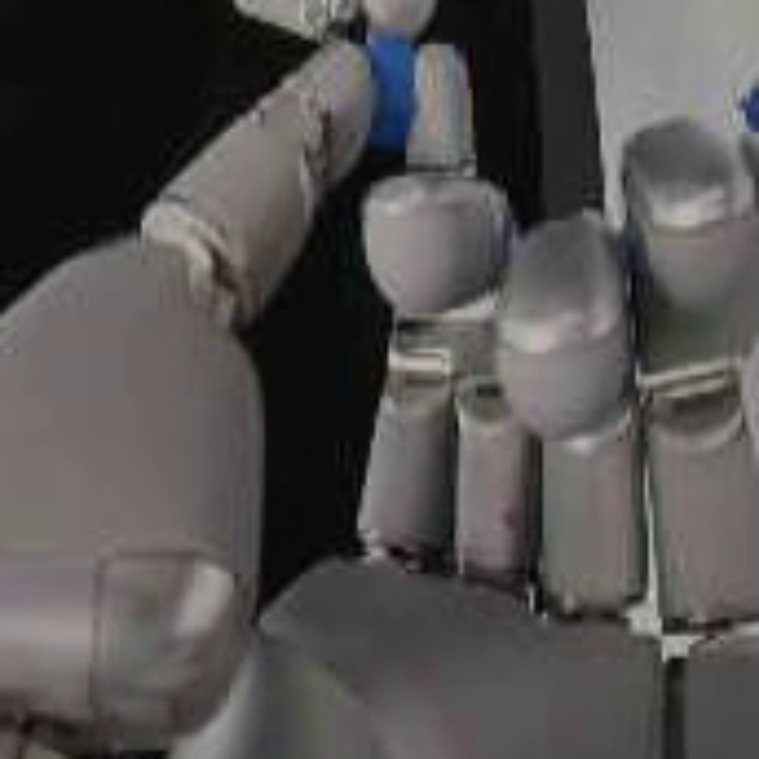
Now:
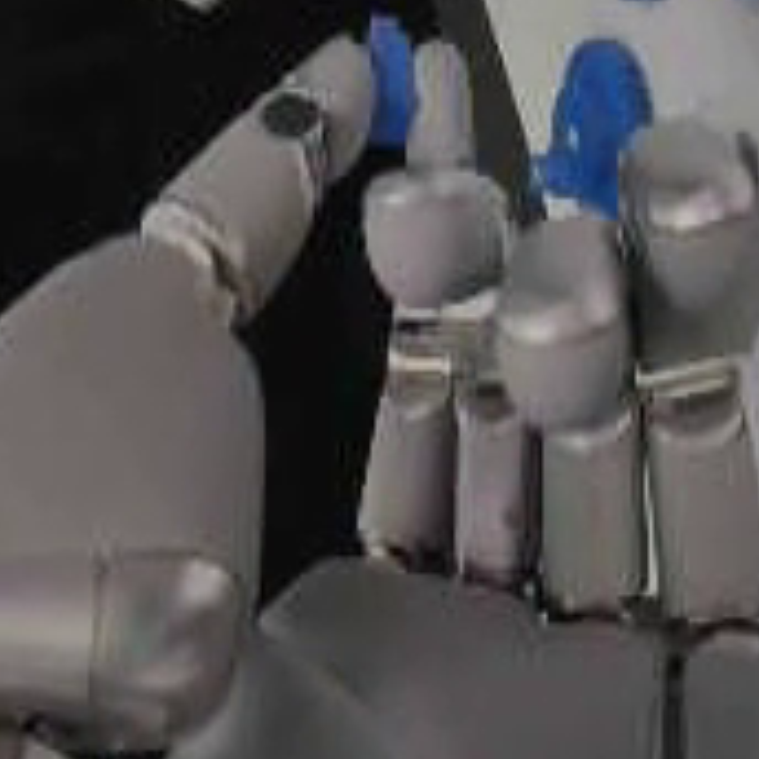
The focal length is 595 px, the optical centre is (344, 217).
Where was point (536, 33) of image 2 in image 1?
[639, 102]
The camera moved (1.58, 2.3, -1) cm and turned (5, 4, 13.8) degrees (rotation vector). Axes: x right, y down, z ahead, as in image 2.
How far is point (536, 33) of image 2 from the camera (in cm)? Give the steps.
In image 1: (639, 102)
Lens distortion: too large to triangulate
Depth ≈ 30.5 cm
